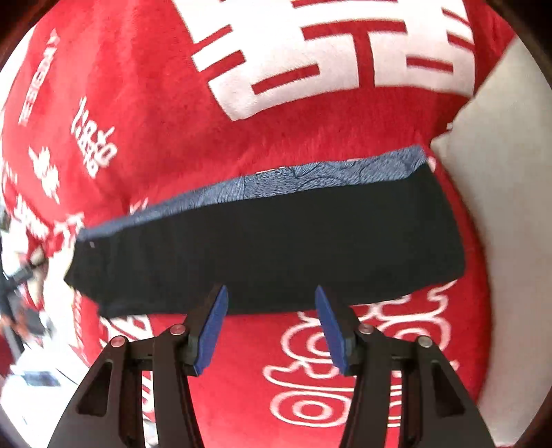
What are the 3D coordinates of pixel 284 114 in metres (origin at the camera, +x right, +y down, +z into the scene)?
(0.016, -0.153, 0.237)

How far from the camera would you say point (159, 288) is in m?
0.288

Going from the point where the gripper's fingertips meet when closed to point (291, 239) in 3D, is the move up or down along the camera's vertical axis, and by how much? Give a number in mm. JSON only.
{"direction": "up", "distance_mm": 31}

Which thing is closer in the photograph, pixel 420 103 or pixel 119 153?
pixel 420 103

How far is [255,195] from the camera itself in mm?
287

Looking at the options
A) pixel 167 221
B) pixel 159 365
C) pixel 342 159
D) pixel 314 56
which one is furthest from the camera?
pixel 167 221

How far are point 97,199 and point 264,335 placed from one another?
549 millimetres

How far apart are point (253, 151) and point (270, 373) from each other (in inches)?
11.88

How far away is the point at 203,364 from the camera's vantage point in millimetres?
67

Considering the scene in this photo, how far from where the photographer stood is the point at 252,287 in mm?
244

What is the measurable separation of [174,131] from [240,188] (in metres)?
0.133

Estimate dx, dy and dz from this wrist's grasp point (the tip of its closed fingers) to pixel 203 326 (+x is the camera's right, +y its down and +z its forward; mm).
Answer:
(-29, 1, -51)

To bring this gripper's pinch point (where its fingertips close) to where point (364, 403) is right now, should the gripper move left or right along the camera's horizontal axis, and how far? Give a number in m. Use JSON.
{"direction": "right", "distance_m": 0.024}

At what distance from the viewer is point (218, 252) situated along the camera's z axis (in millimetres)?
273

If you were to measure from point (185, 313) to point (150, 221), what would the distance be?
7.43 inches

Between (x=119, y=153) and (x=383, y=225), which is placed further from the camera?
(x=119, y=153)

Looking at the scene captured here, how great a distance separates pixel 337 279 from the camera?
21.6 cm

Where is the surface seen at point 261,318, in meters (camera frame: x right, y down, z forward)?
(-0.012, 0.096, 0.230)

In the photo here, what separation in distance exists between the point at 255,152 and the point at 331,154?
11.4 centimetres

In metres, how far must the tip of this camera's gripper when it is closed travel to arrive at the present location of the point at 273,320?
0.112

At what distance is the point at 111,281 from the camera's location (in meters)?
0.357

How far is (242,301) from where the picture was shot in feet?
0.797

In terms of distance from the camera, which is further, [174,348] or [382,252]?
[382,252]

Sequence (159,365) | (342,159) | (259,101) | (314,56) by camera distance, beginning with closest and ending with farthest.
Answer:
(159,365) < (314,56) < (259,101) < (342,159)

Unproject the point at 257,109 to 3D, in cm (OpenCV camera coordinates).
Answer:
(-1.9, -15.7, 23.1)

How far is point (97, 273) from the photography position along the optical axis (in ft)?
1.293

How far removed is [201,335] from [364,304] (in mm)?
178
